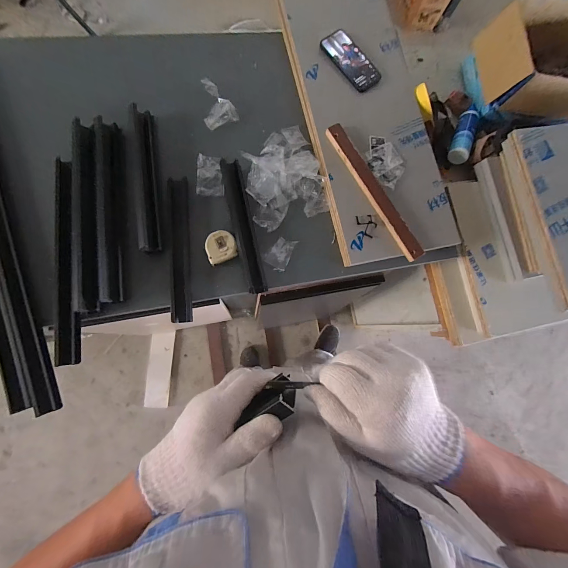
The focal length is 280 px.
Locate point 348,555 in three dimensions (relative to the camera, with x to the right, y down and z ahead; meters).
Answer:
(0.035, 0.151, 0.156)

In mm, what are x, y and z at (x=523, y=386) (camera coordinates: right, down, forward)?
(1156, 492, 1362)

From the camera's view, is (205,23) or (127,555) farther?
(205,23)

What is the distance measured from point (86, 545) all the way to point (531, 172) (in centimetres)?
89.3

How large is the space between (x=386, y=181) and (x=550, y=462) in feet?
4.686

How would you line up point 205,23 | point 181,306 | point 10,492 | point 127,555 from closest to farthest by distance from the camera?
1. point 127,555
2. point 181,306
3. point 10,492
4. point 205,23

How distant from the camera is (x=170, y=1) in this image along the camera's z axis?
158.5 cm

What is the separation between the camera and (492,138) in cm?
73.7

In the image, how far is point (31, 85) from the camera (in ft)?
2.031

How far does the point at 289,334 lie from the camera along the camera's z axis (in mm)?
1369

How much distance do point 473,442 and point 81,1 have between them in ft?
8.397

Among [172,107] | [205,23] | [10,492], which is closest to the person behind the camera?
[172,107]

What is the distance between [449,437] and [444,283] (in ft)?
1.883

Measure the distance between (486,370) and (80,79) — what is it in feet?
5.764

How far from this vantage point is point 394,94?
2.283 feet

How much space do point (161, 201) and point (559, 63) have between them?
1197 millimetres

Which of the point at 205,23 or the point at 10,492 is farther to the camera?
the point at 205,23

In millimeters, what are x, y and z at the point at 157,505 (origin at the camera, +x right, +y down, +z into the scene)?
(-111, 193, 246)

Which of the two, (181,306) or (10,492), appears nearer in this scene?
(181,306)

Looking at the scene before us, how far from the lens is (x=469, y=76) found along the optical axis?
2.621 ft

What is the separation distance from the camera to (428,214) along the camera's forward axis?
663 millimetres

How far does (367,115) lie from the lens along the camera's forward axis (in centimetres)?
68.9

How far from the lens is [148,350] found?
1.304 metres
